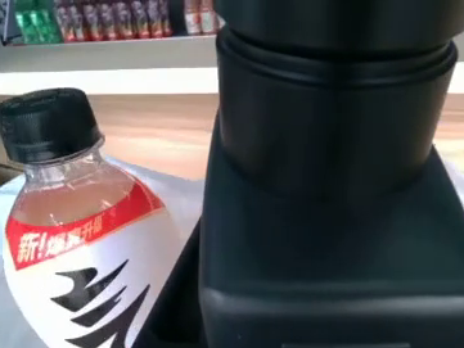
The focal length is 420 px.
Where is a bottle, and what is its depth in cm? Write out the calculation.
Pixel: (91, 233)
Opposite edges: (8, 284), (146, 186)
Size in the image = √((146 - 8)² + (284 - 186)²) = 169 px
Real size ≈ 5.8 cm
Depth = focal length · real size / size in the image = 420 · 5.8 / 169 = 14.4 cm
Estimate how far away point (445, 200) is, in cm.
6.3
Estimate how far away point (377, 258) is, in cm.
5.6
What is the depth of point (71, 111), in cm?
13.5
